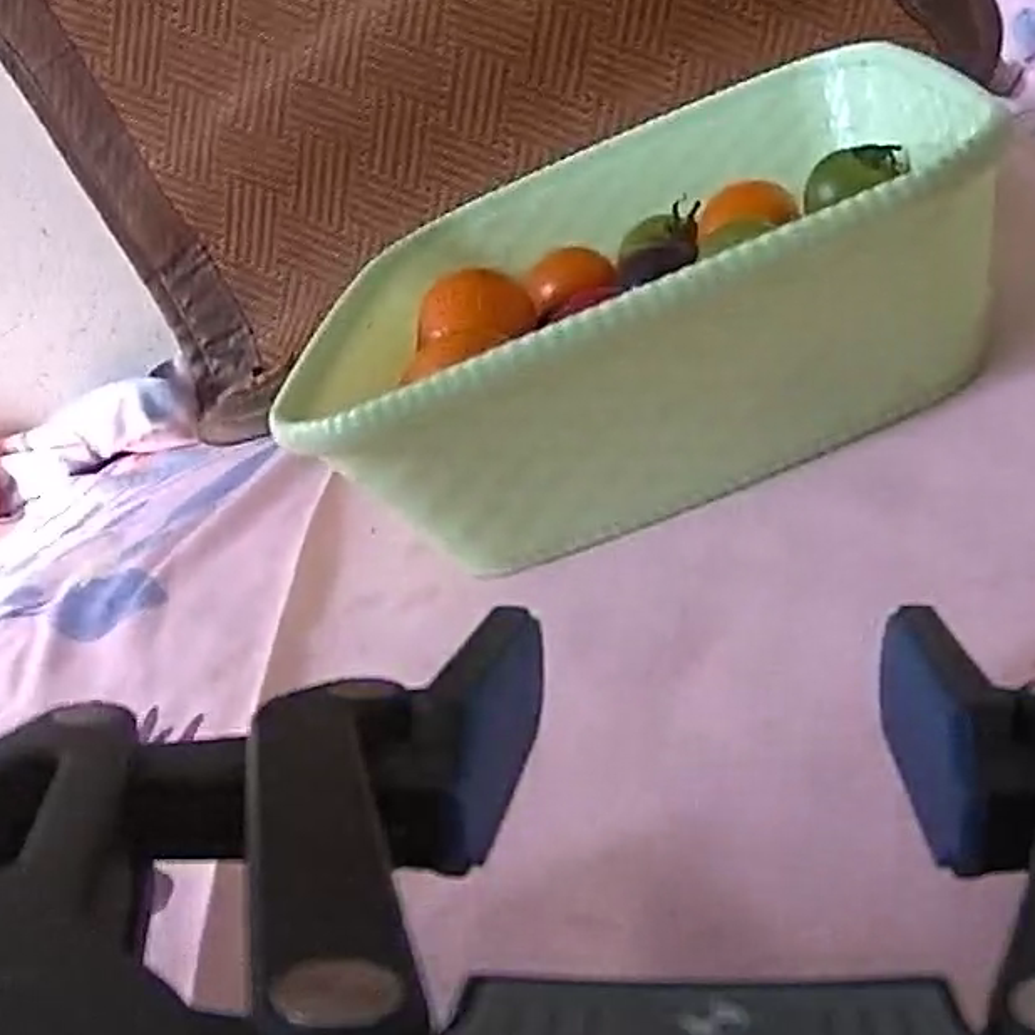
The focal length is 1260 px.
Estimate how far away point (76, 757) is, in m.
0.079
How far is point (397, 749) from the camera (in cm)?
9.2
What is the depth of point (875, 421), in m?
0.261
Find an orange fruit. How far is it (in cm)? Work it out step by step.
Pixel: (478, 298)
Edges: (421, 308), (533, 303)
Size in pixels = sqrt((533 - 421)**2 + (308 - 303)**2) = 112 px
True size ~ 3.0 cm
Depth = focal length * true size / size in pixels = 1260 * 3.0 / 112 = 33.8 cm
